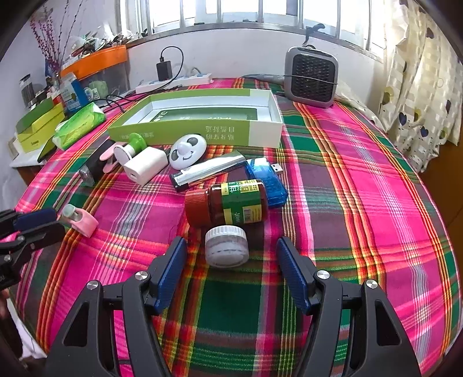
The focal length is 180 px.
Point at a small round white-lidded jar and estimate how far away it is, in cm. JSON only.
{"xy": [225, 242], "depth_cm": 10.1}
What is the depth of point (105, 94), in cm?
45.9
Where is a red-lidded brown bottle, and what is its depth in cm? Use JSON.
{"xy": [238, 203], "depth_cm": 11.6}
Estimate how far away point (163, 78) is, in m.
0.459
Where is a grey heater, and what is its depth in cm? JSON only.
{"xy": [311, 71], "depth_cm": 27.2}
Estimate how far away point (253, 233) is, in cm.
13.2
